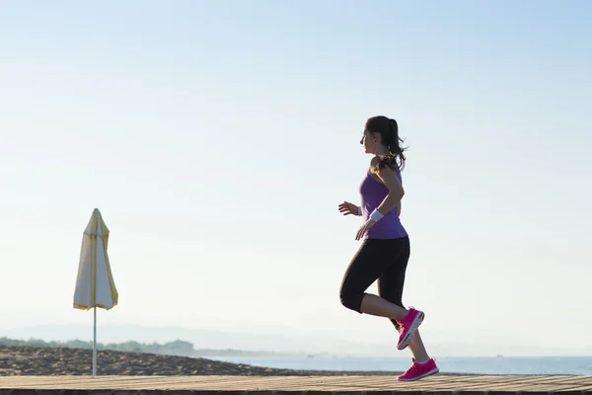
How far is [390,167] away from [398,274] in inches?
33.9

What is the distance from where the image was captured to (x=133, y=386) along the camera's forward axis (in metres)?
7.21

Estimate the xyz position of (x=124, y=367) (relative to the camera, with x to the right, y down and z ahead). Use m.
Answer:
(-3.45, 3.43, 18.81)

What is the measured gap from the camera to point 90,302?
48.0 feet

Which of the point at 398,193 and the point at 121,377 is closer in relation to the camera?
the point at 398,193

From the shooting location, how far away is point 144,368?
18.5 meters

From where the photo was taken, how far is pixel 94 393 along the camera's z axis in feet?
22.1

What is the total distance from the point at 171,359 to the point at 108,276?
6844 millimetres

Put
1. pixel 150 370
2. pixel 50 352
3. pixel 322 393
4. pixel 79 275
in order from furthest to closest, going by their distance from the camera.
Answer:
pixel 50 352, pixel 150 370, pixel 79 275, pixel 322 393

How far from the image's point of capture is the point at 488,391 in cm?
614

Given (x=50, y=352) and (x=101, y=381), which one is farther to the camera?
(x=50, y=352)

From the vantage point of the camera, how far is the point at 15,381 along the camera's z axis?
8633 mm

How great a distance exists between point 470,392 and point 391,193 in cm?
170

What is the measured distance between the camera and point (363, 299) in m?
7.25

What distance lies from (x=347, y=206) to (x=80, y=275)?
7.96m

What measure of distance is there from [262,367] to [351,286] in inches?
615

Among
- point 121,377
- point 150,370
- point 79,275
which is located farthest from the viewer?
point 150,370

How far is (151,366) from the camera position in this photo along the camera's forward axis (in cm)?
1894

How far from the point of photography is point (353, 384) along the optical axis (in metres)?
7.16

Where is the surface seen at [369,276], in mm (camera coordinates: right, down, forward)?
(573, 619, 7273)

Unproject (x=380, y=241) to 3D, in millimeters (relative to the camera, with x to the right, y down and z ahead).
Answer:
(656, 342, 7266)

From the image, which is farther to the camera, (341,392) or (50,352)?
(50,352)

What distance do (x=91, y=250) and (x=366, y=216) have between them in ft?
27.0
